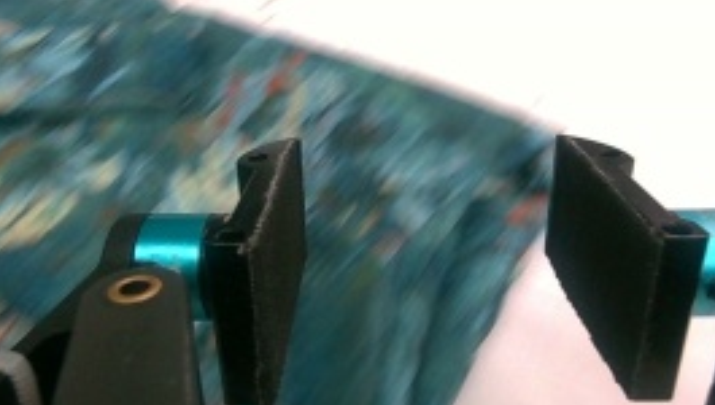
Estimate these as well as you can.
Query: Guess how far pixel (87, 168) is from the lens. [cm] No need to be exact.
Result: About 20 cm
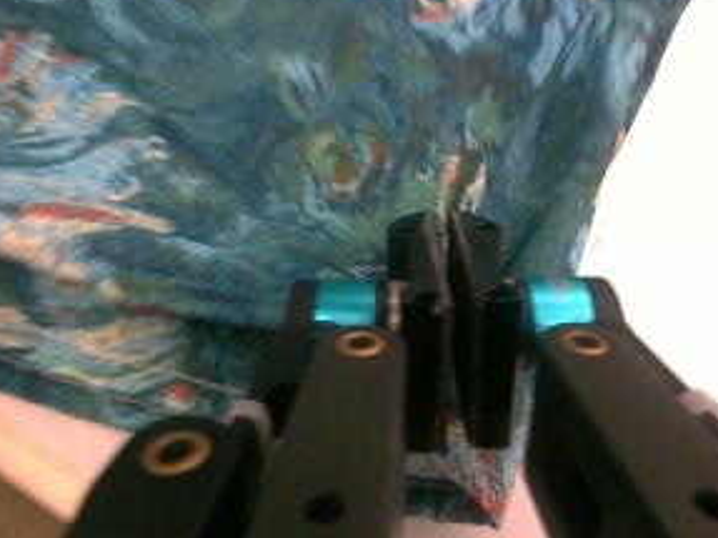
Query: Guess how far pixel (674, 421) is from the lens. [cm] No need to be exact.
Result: About 5 cm
